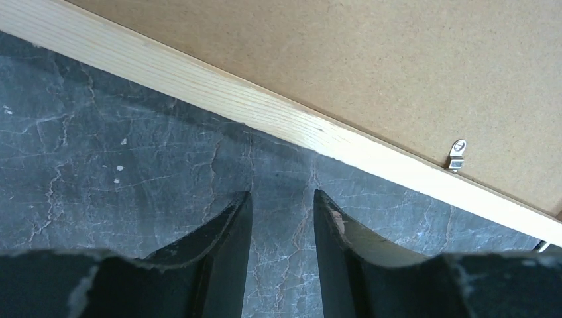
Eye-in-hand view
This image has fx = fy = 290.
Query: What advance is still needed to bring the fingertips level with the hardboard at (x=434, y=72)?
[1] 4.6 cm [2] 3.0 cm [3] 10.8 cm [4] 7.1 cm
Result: 2
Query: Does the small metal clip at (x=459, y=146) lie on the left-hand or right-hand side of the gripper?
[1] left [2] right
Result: 2
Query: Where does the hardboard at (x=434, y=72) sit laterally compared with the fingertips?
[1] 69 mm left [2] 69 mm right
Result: 2
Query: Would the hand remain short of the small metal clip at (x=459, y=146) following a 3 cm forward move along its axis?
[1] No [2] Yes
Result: 1
